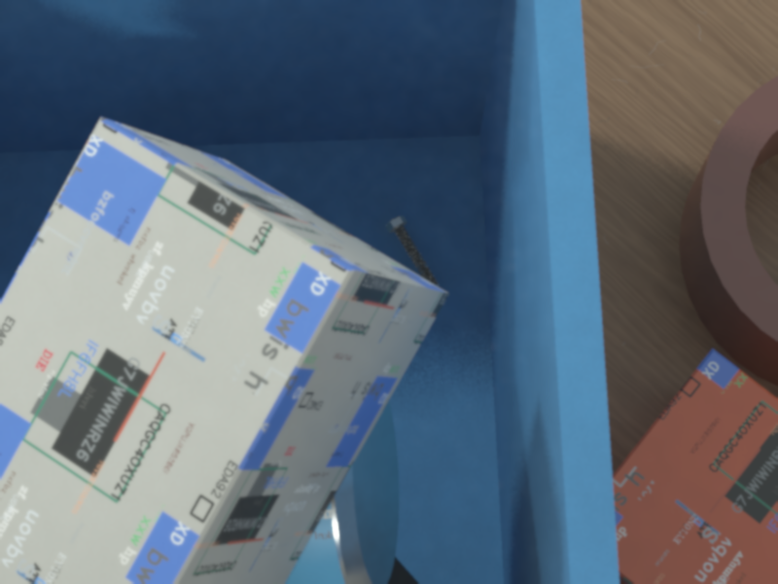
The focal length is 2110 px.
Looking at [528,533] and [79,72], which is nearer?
[528,533]

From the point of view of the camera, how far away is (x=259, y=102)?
68.5cm

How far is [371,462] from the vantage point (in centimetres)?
55.0

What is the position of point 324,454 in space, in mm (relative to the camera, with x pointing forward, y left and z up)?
(490, 15, -38)

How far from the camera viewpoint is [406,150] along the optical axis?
726 mm

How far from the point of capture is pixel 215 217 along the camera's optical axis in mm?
450

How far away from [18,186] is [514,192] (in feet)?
0.69

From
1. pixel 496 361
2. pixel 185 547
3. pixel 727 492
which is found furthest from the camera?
pixel 496 361

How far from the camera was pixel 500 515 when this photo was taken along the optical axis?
2.283 feet

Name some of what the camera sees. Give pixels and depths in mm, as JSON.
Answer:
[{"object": "bolt", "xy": [410, 247], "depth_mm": 713}]

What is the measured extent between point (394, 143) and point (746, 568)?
0.641 ft

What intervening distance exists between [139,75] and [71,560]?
0.776 feet

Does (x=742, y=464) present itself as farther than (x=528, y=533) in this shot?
Yes

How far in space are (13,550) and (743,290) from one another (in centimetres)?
29.2

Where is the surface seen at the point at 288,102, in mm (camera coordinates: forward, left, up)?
(686, 33, 62)

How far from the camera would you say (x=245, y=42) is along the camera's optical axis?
630mm

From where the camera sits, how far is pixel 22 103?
676mm

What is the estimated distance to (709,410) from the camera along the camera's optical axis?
64.3cm
